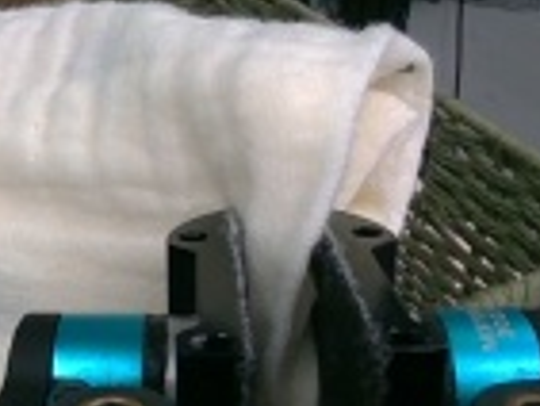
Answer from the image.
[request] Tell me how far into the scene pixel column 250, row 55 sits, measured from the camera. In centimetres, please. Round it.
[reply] 12 centimetres
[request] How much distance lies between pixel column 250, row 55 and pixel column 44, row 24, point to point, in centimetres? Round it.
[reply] 5 centimetres
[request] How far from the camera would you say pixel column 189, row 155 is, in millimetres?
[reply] 126 millimetres
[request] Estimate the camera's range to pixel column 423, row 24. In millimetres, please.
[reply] 2211 millimetres
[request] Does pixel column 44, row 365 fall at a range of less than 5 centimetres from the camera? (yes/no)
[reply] No
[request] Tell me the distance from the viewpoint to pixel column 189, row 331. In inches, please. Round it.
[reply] 3 inches
